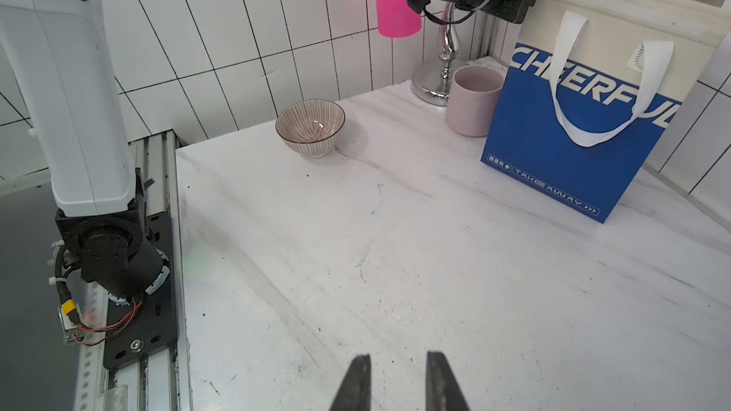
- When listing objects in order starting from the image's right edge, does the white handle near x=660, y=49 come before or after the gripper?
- Before.
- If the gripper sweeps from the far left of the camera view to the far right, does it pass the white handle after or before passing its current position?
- After.
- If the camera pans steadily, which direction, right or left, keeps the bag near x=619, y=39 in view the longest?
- Right.
